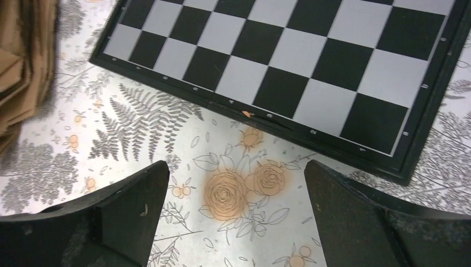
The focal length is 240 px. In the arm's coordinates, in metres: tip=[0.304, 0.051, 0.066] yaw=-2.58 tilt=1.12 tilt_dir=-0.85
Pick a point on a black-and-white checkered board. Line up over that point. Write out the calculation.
Black-and-white checkered board: at (321, 60)
Spot straight below the gripper: (259, 172)
Error right in the image ≈ 0.056 m
Error up in the image ≈ 0.084 m
Image right, in the arm's axes = (cos(yaw), sin(yaw)) = (cos(-2.58), sin(-2.58)) = (-0.846, -0.533)
Image up, in the arm's axes = (-sin(yaw), cos(yaw)) = (0.533, -0.846)
Move = error right × image right + error up × image up = 0.056 × (-0.846, -0.533) + 0.084 × (0.533, -0.846) = (-0.003, -0.101) m
New position = tip + move = (0.304, 0.051) + (-0.003, -0.101) = (0.301, -0.050) m
Distance to move = √((-0.003)² + (-0.101)²) = 0.101 m
Lined up before the move (within 0.02 m)? 0.101 ≥ 0.02, so no
